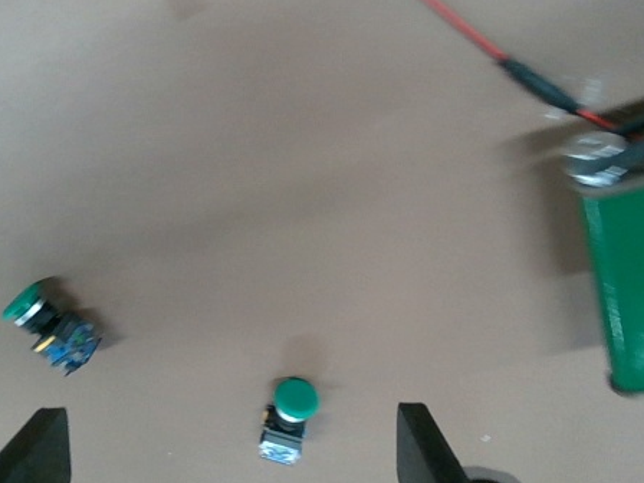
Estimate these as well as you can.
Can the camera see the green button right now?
Yes

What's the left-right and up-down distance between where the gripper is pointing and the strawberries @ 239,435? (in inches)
I can't find the strawberries in this picture.

